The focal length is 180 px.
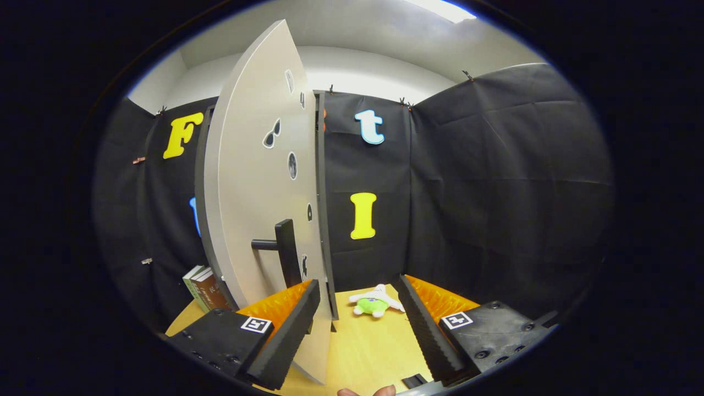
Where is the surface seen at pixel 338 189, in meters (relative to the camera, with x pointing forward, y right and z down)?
(1.095, -0.111, -0.111)

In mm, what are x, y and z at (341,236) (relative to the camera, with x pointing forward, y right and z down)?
(1121, -98, 229)

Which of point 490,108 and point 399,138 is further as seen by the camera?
point 399,138

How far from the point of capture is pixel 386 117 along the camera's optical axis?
3.849 feet

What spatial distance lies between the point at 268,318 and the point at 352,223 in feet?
3.469

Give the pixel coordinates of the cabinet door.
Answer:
[258, 181]

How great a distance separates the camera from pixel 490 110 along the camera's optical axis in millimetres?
562

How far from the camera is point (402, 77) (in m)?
1.269

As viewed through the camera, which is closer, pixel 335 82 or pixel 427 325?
pixel 427 325

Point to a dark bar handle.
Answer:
(278, 247)

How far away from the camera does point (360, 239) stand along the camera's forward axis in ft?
3.808

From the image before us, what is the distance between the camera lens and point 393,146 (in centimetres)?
119.5

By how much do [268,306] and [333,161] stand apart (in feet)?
3.458

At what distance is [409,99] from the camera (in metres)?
1.279

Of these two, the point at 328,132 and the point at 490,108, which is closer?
the point at 490,108

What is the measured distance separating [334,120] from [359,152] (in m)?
0.300

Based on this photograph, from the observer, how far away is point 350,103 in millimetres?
1082

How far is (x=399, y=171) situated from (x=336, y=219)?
57.2cm

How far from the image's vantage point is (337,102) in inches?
41.50

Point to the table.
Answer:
(363, 352)

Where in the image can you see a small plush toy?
(374, 302)
